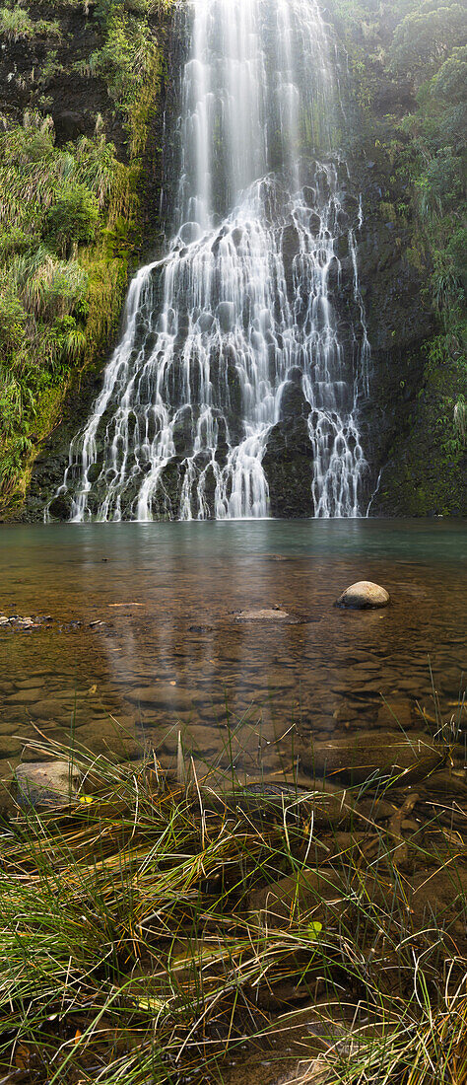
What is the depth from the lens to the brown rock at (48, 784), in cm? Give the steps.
Edge pixels: (15, 777), (81, 777)
True size across the view ≈ 19.6 cm
Apparent size = 81 - 15 = 66 px
Focal length ≈ 570 px
Distance = focal length · true size / apparent size = 570 · 19.6 / 66 = 169.3 cm
